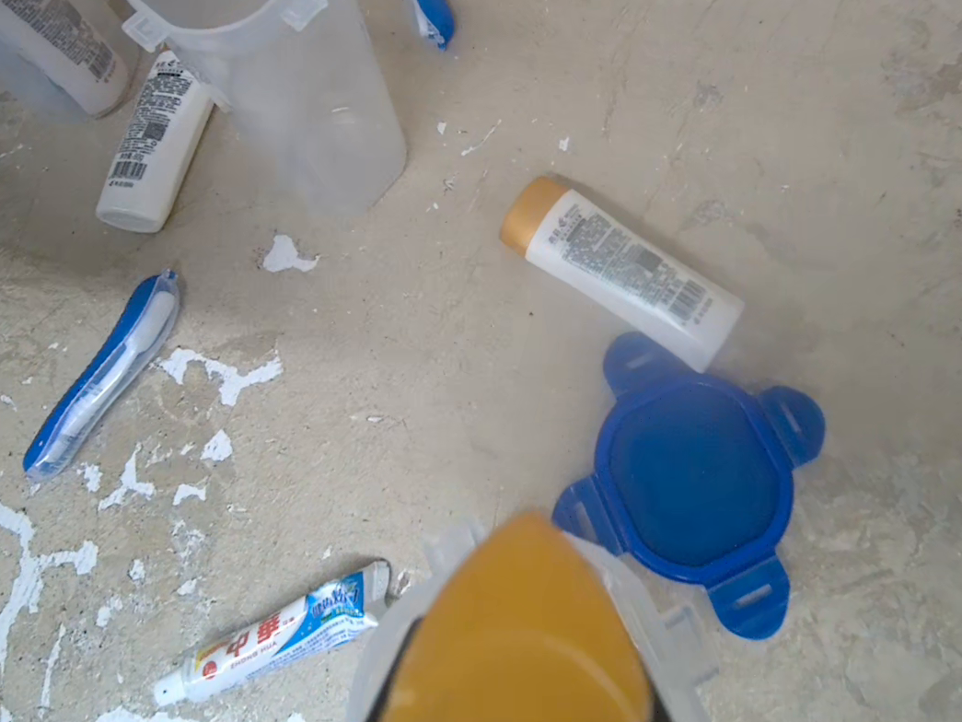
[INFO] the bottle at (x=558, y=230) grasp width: 35 millimetres
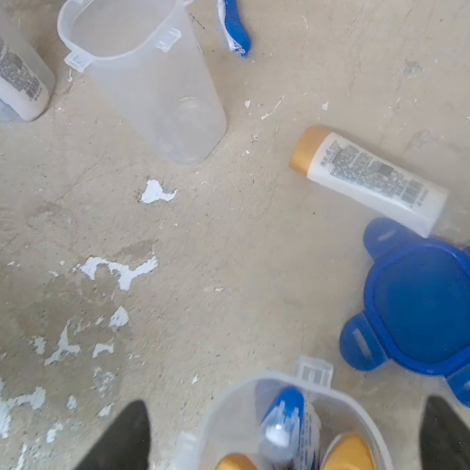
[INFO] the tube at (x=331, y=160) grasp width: 35 millimetres
